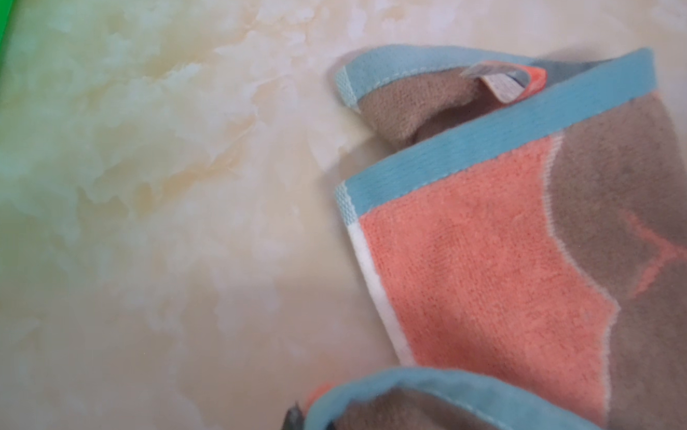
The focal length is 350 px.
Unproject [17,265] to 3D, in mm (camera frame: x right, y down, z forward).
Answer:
(-135, 19, 129)

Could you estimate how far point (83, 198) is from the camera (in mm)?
136

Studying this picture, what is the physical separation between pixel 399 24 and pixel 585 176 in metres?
0.091

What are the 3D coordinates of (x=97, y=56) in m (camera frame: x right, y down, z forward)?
(-0.110, -0.066, 0.147)

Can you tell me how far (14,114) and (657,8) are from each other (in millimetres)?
278

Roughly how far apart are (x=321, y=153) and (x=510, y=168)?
0.070 metres

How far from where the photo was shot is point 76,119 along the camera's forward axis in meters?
0.142

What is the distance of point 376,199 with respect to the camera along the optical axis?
134 mm

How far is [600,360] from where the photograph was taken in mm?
118

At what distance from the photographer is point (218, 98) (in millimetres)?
147

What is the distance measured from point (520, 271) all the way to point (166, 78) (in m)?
0.157

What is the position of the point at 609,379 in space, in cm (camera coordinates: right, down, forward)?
(8.2, 4.8, 11.7)

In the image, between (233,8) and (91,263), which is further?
(233,8)

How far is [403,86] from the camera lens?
5.49 inches

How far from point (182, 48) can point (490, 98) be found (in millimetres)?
130

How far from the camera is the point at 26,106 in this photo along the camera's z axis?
141 mm

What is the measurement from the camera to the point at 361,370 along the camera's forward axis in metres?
0.130

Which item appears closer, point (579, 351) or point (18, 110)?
point (579, 351)

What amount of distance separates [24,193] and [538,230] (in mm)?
202

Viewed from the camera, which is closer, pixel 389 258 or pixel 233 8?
pixel 389 258

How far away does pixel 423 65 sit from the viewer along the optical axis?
0.482 ft
